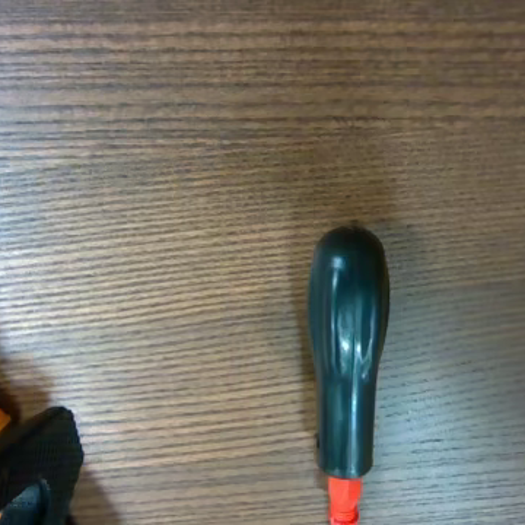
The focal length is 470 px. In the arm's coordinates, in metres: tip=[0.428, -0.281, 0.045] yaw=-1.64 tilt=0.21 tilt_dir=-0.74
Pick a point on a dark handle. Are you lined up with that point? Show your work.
Dark handle: at (347, 293)
Going straight down, the gripper lands at: (286, 326)
Gap right in the picture ≈ 0.015 m
Gap up in the picture ≈ 0.016 m
Picture right, in the arm's axes = (cos(yaw), sin(yaw)) = (cos(-1.64), sin(-1.64)) = (-0.069, -0.998)
Picture up, in the arm's axes = (-sin(yaw), cos(yaw)) = (0.998, -0.069)
Move = gap right × picture right + gap up × picture up = 0.015 × (-0.069, -0.998) + 0.016 × (0.998, -0.069) = (0.015, -0.016) m
Target = tip + move = (0.428, -0.281) + (0.015, -0.016) = (0.443, -0.297) m
Length of the move = √(0.015² + (-0.016)²) = 0.022 m
Lined up (within 0.02 m)? 0.022 ≥ 0.02, so no
